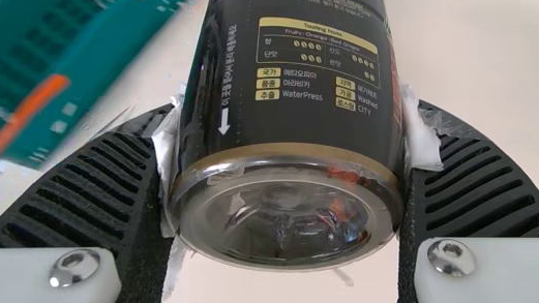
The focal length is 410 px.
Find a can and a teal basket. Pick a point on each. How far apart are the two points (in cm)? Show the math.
Can: at (287, 184), depth ≈ 8.8 cm
Teal basket: at (73, 20), depth ≈ 66.3 cm
Difference across the image ≈ 43.4 cm
Depth difference = 66.3 - 8.8 = 57.5 cm
Distance = √(difference across the image² + depth difference²) = √(43.4² + 57.5²) = 72.0 cm
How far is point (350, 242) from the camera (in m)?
0.105
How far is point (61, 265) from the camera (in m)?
0.062
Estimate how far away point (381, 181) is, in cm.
8.8
